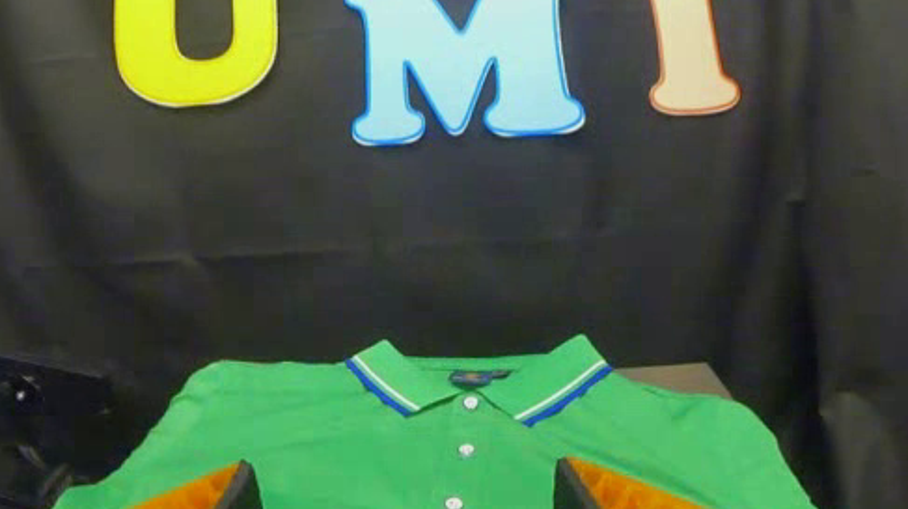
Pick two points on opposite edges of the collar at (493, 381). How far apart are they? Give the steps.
Real span: about 15.6 cm
Opposite edges: (365, 386), (601, 377)
Span in pixels = sqrt((601 - 365)^2 + (386 - 377)^2) = 236 px
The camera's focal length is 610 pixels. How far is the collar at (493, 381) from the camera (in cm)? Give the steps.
Distance = focal length * real span / span in pixels = 610 * 15.6 / 236 = 40.3 cm
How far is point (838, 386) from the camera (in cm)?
77.9
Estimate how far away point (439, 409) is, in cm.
36.6
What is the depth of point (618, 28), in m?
0.870
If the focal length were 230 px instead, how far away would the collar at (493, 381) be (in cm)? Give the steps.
Distance = focal length * real span / span in pixels = 230 * 15.6 / 236 = 15.2 cm
